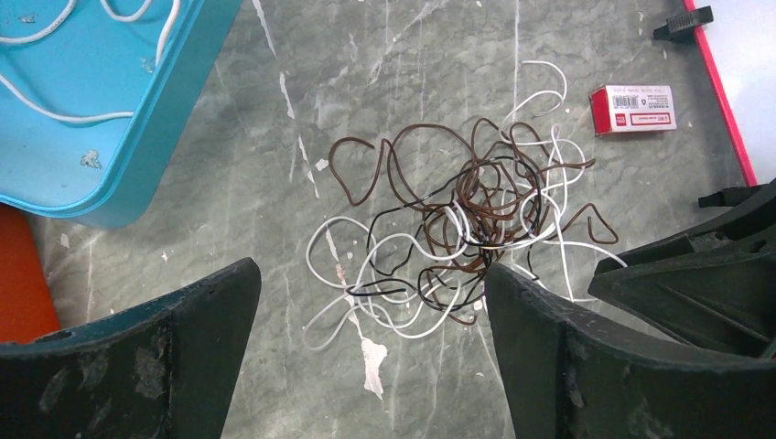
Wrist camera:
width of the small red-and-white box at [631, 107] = 3.7cm
